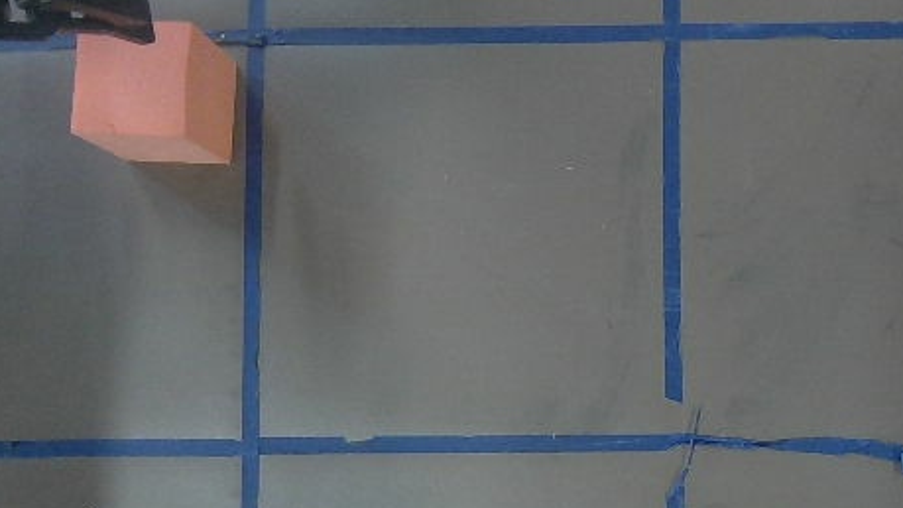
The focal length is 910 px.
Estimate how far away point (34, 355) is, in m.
0.53
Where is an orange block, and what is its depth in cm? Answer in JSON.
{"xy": [156, 101], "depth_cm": 47.2}
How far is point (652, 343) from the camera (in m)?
0.53
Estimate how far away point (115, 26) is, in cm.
39.3
